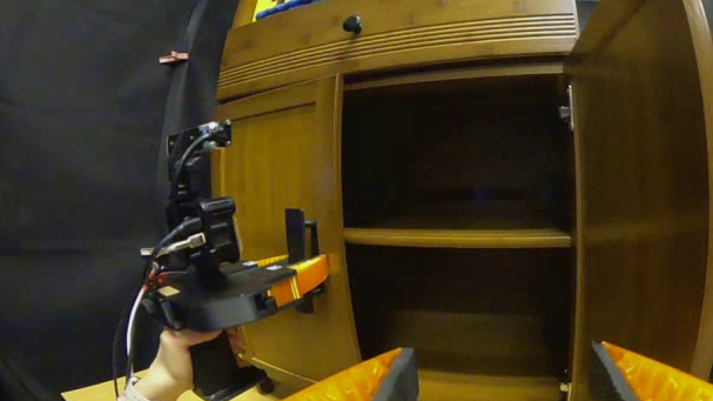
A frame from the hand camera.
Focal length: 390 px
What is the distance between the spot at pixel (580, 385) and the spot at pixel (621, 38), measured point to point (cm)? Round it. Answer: 41 cm
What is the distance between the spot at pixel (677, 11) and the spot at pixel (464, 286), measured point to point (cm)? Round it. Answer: 82 cm
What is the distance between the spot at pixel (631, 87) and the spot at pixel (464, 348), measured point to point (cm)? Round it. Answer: 68 cm
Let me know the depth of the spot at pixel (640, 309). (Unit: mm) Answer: 162 mm
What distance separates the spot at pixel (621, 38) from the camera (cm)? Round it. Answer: 17 cm
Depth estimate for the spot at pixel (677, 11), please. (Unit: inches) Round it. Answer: 4 in
